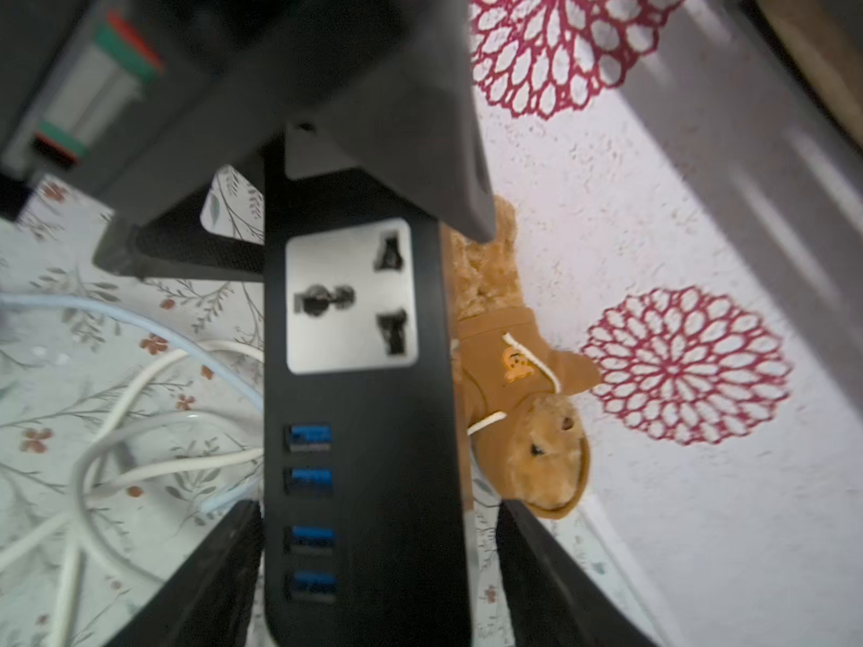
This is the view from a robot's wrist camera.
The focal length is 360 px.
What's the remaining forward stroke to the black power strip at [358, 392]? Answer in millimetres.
10
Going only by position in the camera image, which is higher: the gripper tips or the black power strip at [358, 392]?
the black power strip at [358, 392]
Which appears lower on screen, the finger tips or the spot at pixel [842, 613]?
the spot at pixel [842, 613]
